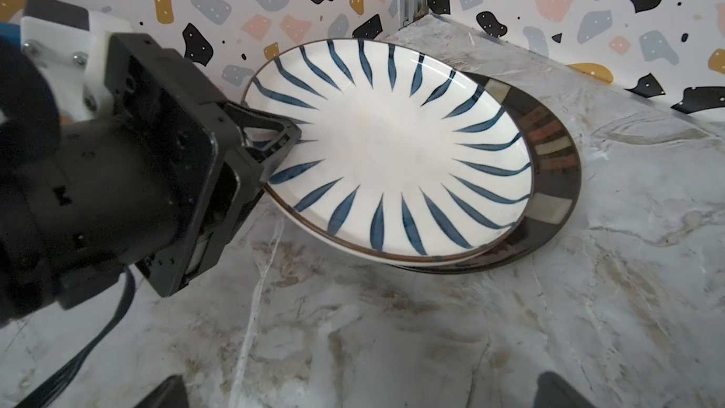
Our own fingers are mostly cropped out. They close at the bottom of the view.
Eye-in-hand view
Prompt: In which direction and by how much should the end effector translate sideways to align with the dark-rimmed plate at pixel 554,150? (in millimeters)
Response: Probably 161 mm to the right.

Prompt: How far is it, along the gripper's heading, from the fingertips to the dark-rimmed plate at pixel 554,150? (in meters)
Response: 0.209 m or so.

